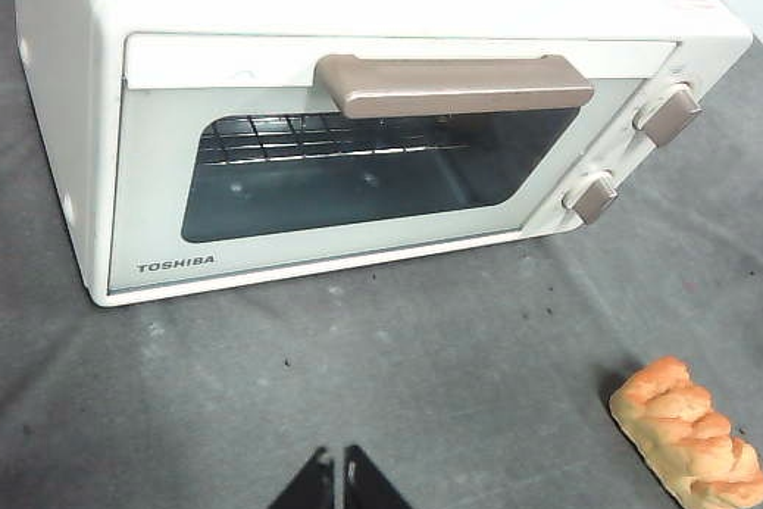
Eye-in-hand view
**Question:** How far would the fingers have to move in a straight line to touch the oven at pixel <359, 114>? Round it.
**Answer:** 17 centimeters

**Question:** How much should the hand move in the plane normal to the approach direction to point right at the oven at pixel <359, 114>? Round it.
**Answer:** 1 centimeter right; 5 centimeters up

